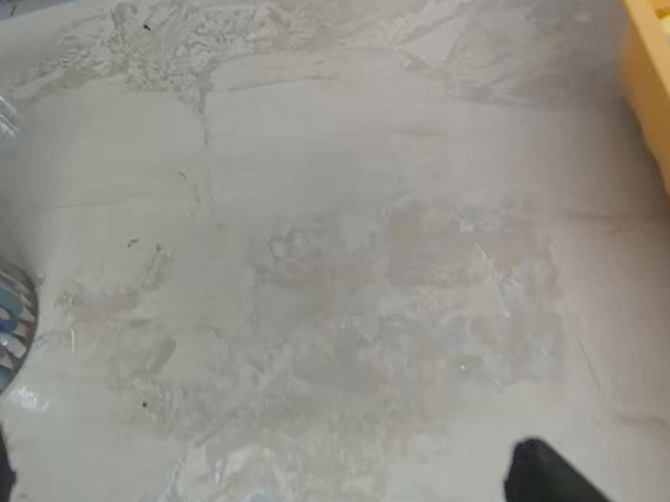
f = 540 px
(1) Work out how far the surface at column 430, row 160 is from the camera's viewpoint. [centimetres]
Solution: The camera is 28.7 cm from the surface at column 430, row 160.
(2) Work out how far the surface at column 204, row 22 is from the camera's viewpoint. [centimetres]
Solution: The camera is 35.7 cm from the surface at column 204, row 22.
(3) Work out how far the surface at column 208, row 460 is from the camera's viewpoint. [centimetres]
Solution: The camera is 25.2 cm from the surface at column 208, row 460.
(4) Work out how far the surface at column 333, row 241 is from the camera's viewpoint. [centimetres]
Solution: The camera is 27.9 cm from the surface at column 333, row 241.
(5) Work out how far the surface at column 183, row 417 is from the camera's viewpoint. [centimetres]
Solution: The camera is 26.0 cm from the surface at column 183, row 417.
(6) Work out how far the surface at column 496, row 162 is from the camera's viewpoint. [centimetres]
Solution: The camera is 28.0 cm from the surface at column 496, row 162.
